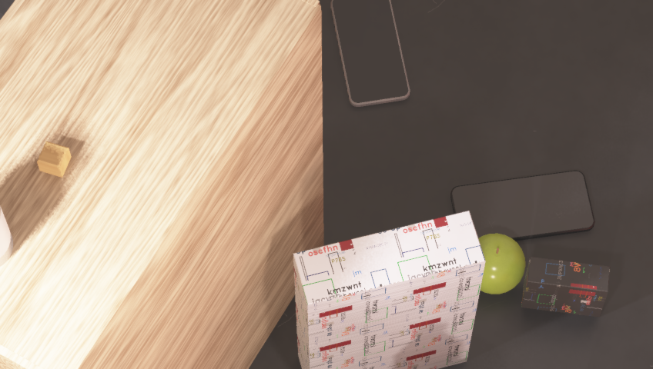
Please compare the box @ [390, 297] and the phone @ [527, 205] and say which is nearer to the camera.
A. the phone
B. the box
B. the box

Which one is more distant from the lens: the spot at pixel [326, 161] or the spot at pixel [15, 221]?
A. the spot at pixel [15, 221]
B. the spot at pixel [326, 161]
B. the spot at pixel [326, 161]

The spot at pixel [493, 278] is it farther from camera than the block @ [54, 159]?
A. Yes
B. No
A. Yes

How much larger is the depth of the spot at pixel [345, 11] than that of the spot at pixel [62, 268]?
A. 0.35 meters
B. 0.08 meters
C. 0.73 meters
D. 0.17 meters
C. 0.73 meters

